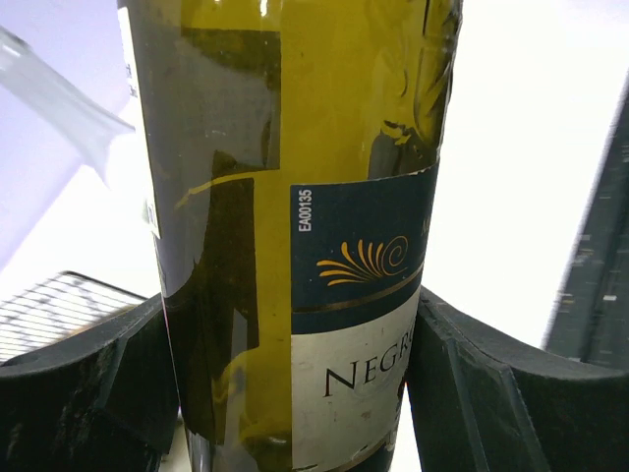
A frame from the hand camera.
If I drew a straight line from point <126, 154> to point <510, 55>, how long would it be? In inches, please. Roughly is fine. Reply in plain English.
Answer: About 18 in.
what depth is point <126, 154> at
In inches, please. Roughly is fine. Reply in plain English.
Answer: Looks like 13 in.
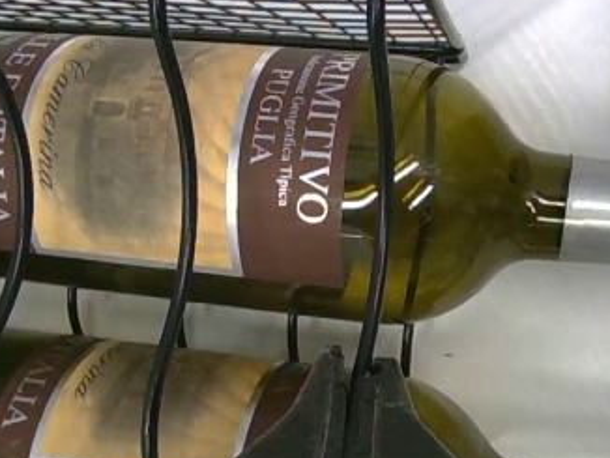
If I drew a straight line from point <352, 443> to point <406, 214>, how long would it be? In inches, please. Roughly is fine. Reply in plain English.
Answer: About 3 in.
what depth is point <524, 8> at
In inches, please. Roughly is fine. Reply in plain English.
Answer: Looks like 9 in.
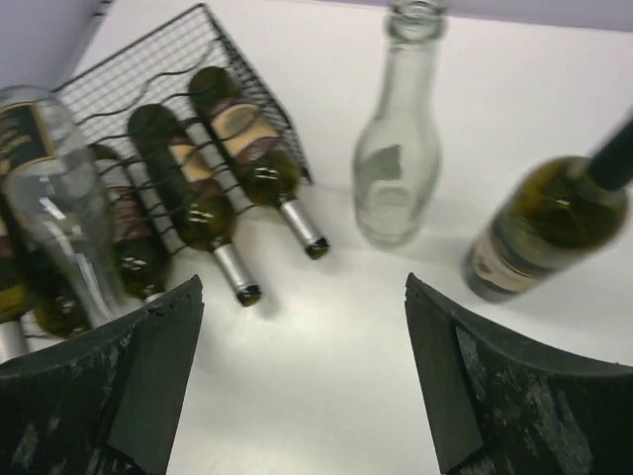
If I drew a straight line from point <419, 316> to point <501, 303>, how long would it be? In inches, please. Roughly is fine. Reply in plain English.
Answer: About 14 in.
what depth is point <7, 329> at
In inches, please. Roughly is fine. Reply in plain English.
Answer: Looks like 13 in.
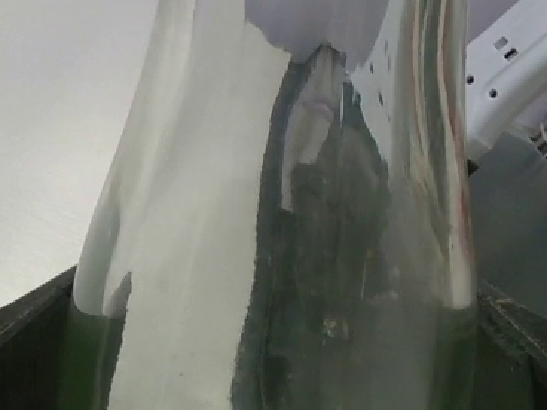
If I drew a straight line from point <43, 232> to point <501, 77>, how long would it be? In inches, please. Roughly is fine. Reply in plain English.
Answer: About 13 in.
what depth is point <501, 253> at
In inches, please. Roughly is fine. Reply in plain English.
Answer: Looks like 23 in.
